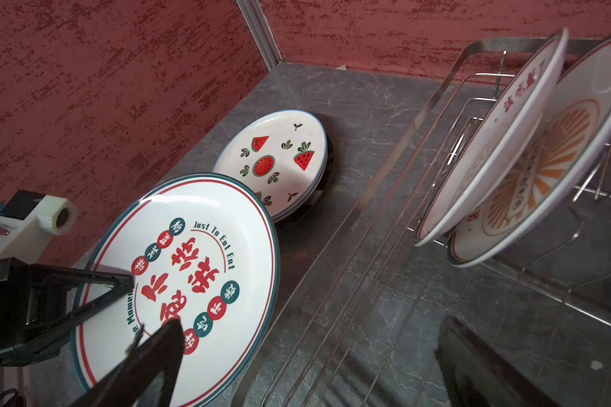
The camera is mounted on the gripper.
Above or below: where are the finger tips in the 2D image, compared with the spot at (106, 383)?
above
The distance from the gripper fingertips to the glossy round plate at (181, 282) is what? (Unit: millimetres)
207mm
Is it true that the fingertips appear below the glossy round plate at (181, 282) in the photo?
yes
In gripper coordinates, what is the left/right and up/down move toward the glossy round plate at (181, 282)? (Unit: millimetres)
left 126mm / down 104mm
